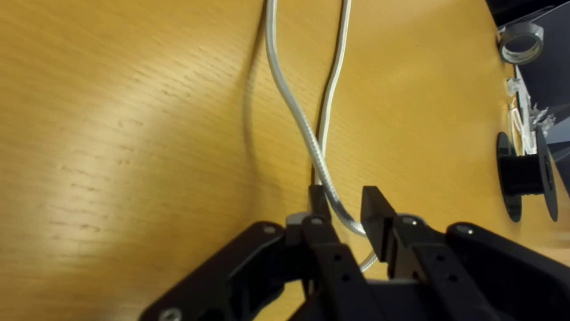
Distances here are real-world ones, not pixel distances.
Q: Distance, the spot at (185, 117) to the spot at (198, 27)?
A: about 5.3 cm
Q: Guess how far the spot at (380, 270) is from the lens.
A: about 26.5 cm
Q: Please report the distance between the lens and the spot at (198, 27).
A: about 17.7 cm
Q: Is the spot at (25, 175) in front of the spot at (185, 117), as seen from the camera? (Y/N)
A: Y
